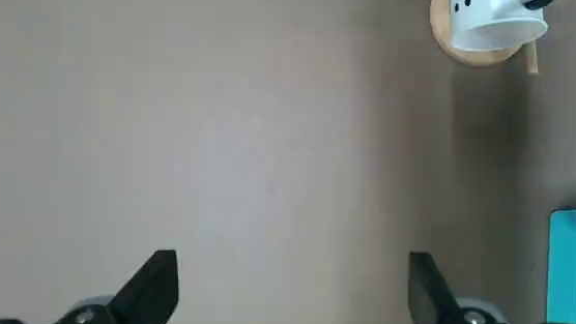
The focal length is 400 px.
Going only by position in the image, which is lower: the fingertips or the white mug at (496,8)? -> The fingertips
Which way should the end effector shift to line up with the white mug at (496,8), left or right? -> Right
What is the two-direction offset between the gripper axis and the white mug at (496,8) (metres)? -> Right 0.175 metres, up 0.134 metres
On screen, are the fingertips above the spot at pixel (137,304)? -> Yes
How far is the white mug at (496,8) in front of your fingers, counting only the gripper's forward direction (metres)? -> Approximately 0.245 metres
